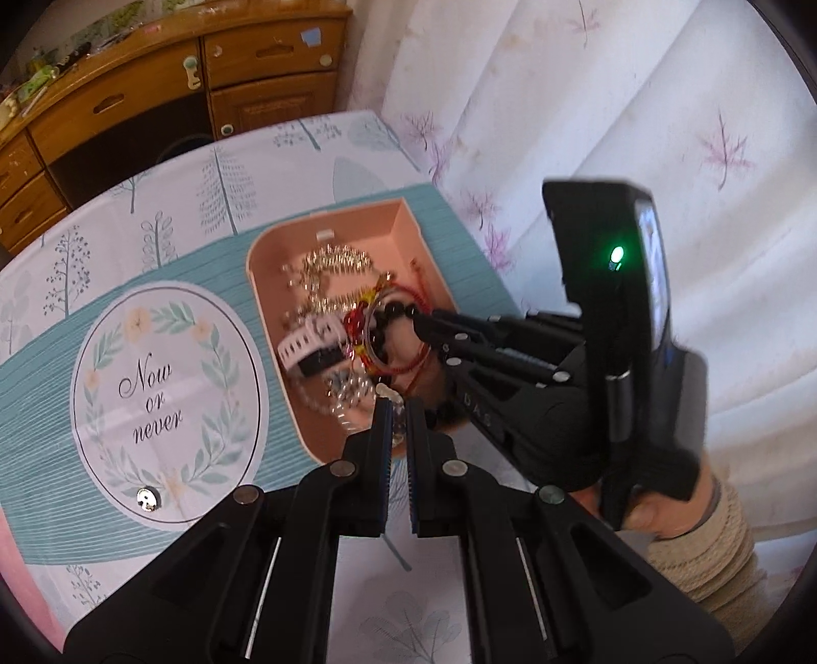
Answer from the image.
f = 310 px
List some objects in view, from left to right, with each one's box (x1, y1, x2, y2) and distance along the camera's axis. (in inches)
- small silver round object: [233, 485, 260, 505]; 2.4 in
- small silver round object: [330, 460, 356, 478]; 3.0 in
- red bracelet: [361, 282, 430, 375]; 8.9 in
- black bead bracelet: [369, 301, 417, 365]; 9.8 in
- small silver round object: [442, 459, 468, 477]; 3.0 in
- small silver round object: [538, 485, 565, 505]; 2.4 in

